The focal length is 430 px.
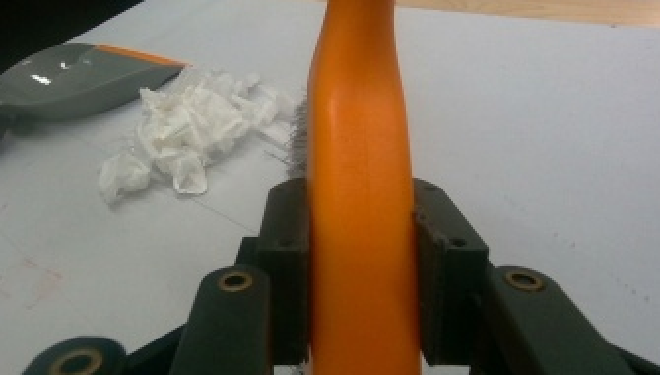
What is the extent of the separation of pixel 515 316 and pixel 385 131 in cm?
4.6

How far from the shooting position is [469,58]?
1.148 feet

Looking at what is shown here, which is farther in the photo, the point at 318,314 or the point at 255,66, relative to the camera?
the point at 255,66

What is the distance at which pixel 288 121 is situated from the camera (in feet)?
1.075

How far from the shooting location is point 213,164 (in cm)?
30.6

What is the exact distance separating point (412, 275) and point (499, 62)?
0.300 meters

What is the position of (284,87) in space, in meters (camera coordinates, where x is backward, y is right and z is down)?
(-0.370, -0.040, -0.086)

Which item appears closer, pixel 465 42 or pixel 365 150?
pixel 365 150

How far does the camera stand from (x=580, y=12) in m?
0.407

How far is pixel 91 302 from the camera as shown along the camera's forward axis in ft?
0.762

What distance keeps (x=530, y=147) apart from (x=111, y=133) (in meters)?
0.328

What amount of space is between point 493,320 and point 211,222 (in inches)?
8.58

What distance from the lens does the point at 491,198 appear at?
0.787 ft

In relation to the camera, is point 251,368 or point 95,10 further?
point 95,10

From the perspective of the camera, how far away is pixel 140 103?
39.3cm

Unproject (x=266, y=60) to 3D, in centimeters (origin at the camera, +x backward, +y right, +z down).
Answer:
(-41.3, -6.1, -12.3)

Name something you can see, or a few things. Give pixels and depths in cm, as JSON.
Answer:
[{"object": "brush", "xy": [361, 150], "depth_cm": 9.1}]

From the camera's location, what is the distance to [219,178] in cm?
29.3
